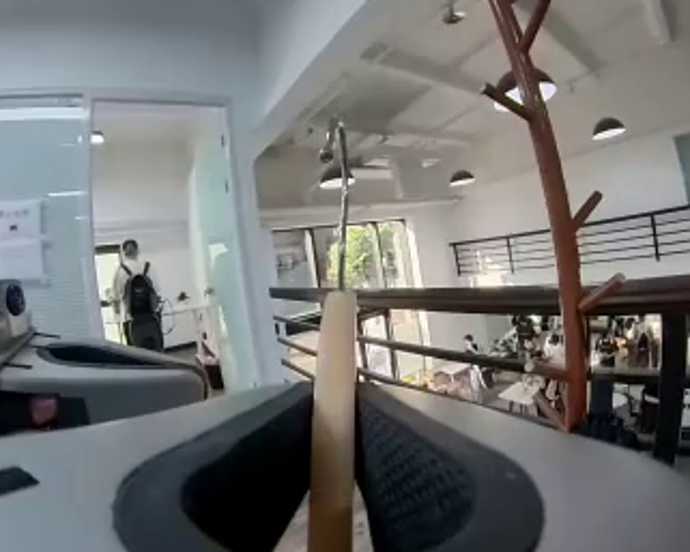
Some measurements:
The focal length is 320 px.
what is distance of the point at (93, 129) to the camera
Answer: 1644 millimetres
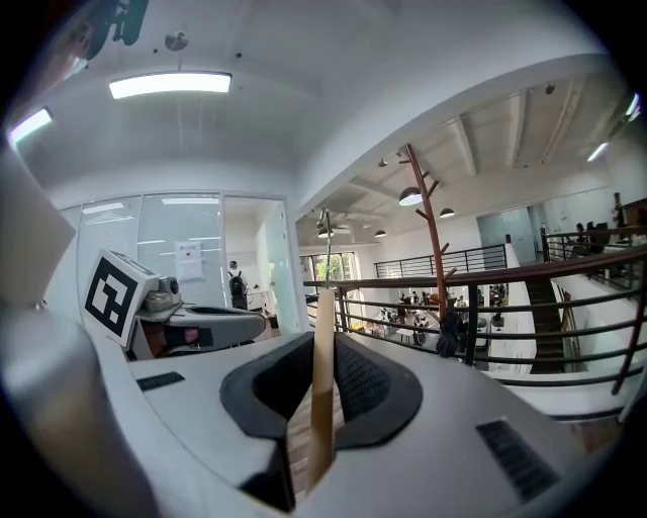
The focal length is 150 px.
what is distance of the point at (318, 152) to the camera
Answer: 1925 millimetres
